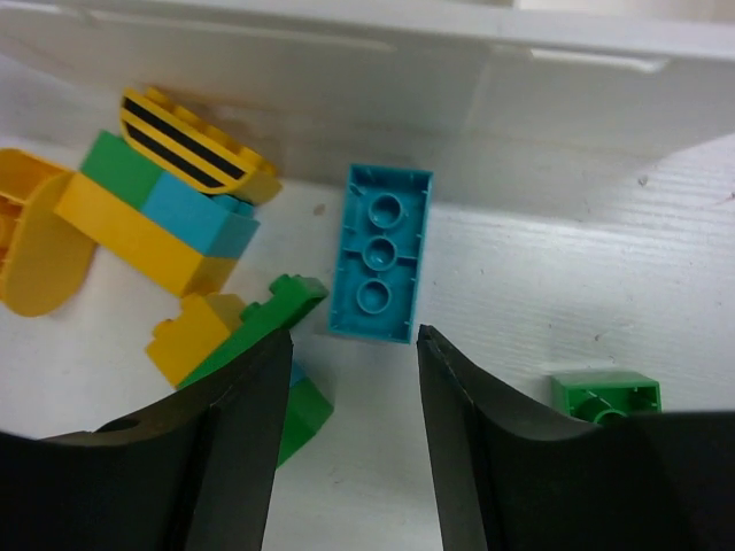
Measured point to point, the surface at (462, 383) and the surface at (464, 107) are 9.5 centimeters apart.
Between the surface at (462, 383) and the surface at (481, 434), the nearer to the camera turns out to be the surface at (481, 434).
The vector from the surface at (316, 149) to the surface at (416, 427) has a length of 12.5 centimeters.
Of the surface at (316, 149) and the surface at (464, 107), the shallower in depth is the surface at (464, 107).
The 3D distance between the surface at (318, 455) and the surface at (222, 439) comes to 12.4 centimeters.
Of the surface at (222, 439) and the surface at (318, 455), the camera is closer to the surface at (222, 439).
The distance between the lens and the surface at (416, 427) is 19.0 centimeters.
